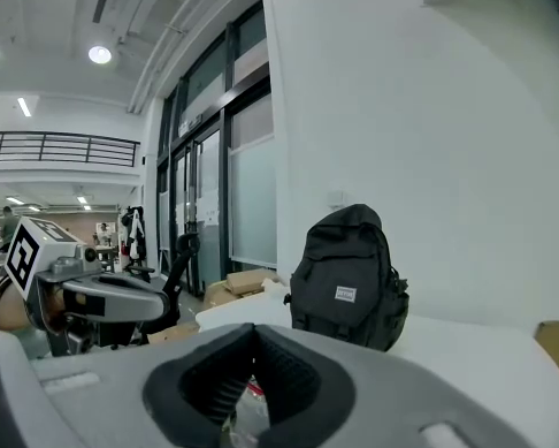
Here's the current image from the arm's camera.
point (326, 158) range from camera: 92.1 cm
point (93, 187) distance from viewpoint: 328.6 cm
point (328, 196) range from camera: 91.1 cm
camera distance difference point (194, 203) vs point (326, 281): 180.9 cm
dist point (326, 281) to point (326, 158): 71.2 cm
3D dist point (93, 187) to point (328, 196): 606.9 cm
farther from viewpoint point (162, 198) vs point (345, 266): point (162, 198)
